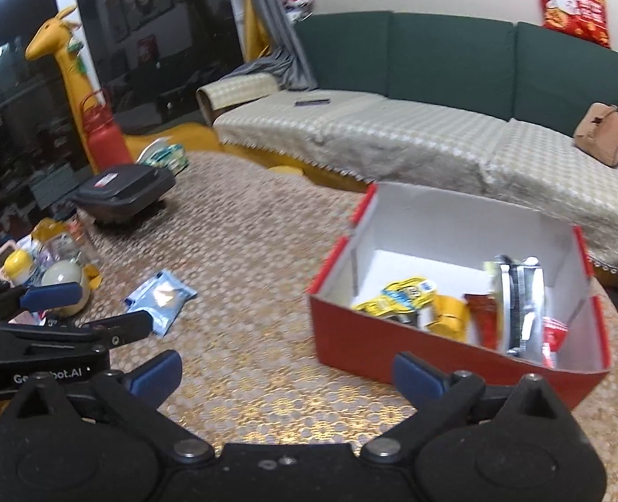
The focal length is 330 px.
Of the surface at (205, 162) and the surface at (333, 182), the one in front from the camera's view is the surface at (205, 162).
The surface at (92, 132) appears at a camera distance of 65.5 centimeters.
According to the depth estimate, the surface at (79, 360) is 12.6 centimeters from the camera.
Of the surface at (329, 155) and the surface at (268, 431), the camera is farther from the surface at (329, 155).
